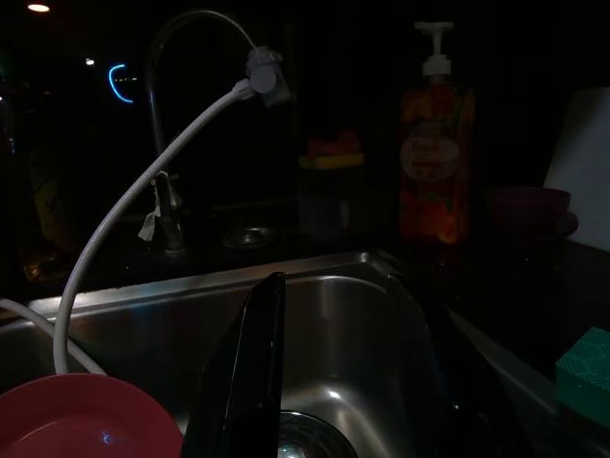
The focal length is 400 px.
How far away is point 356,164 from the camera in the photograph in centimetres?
53.6

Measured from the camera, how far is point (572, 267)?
421 millimetres

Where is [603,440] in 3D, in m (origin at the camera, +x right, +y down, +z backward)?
(0.170, 0.121, -0.225)

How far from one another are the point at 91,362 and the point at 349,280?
301 millimetres

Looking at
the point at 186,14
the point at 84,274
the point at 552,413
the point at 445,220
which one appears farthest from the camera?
the point at 445,220

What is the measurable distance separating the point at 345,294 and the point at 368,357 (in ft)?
0.26

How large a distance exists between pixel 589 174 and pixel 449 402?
0.53 m

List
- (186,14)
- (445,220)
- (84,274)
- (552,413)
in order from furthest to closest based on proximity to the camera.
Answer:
(445,220) > (186,14) > (84,274) > (552,413)

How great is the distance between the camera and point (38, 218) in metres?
0.45

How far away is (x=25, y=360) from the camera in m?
0.43

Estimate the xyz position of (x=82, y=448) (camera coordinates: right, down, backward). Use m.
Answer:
(-0.188, 0.185, -0.330)

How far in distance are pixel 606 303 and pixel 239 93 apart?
0.39 m

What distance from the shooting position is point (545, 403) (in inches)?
10.31

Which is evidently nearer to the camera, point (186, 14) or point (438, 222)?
point (186, 14)

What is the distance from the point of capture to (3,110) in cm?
42.7

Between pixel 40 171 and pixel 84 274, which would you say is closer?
pixel 84 274

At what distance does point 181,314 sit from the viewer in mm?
476

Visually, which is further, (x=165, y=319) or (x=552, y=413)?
(x=165, y=319)

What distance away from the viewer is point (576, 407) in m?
0.24

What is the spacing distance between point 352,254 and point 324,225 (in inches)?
2.20

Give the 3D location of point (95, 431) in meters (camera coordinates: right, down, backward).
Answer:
(-0.180, 0.174, -0.337)

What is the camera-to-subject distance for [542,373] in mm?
271

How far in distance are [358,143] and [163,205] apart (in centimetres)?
26.8
